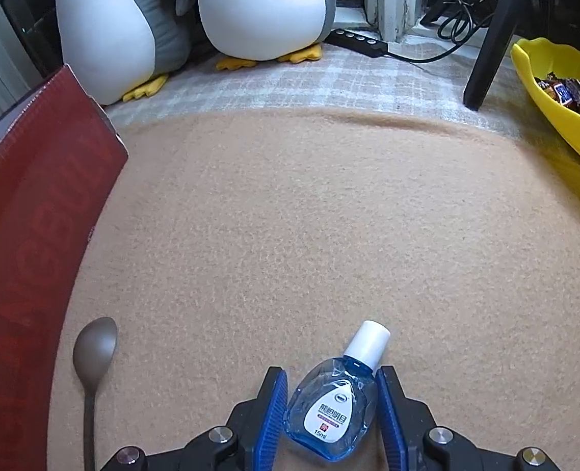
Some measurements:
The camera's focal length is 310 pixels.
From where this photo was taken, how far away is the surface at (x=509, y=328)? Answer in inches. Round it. 5 inches
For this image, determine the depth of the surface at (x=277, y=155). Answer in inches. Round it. 8 inches
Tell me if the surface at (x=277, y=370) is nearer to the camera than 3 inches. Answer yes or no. no
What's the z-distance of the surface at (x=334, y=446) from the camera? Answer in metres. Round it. 0.09 metres
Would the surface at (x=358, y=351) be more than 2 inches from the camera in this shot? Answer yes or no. yes
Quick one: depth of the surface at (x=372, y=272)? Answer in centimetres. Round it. 14 centimetres
